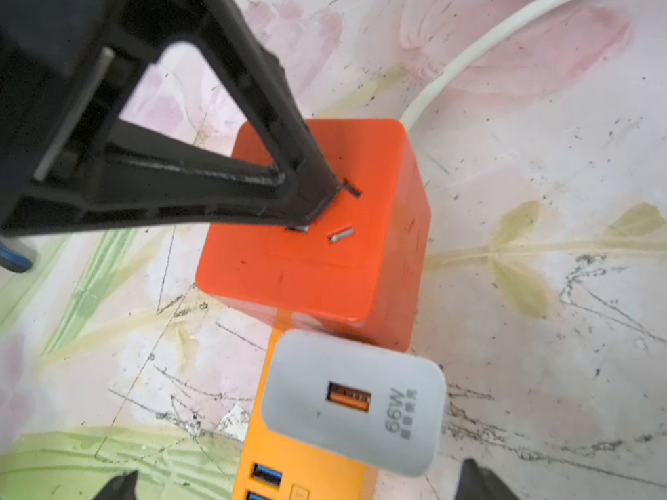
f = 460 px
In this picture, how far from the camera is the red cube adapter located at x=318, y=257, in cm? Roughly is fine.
14 cm.
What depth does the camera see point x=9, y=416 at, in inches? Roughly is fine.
10 in.
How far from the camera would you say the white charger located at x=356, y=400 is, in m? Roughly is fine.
0.13 m.
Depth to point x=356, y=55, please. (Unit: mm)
268 mm.
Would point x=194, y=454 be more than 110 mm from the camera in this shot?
Yes.
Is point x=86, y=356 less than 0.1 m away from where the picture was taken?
No.
